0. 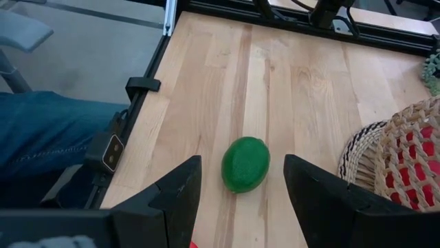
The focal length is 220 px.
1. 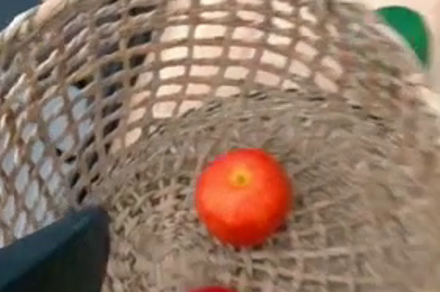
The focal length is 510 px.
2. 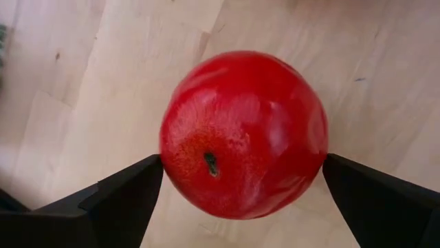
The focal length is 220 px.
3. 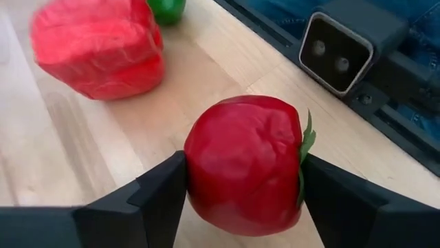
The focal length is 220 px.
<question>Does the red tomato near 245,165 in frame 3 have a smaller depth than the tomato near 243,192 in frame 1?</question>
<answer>yes</answer>
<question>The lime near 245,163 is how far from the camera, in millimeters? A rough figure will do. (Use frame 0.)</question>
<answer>305 mm</answer>
